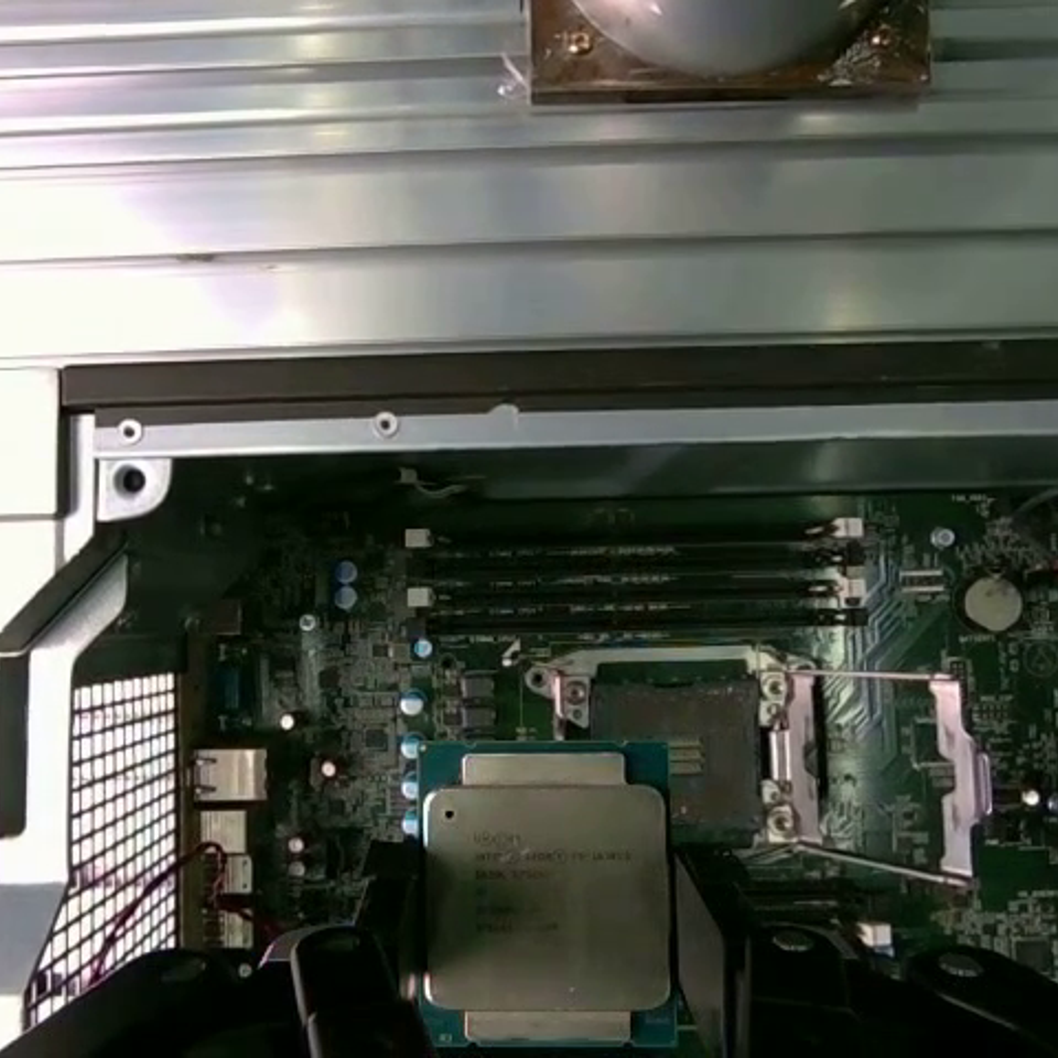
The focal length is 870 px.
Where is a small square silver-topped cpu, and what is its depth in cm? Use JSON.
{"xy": [545, 876], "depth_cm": 15.1}
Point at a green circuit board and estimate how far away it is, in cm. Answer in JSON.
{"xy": [433, 600], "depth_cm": 30.1}
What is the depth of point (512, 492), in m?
0.309
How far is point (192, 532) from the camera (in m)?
0.220
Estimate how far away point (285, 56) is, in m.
0.346
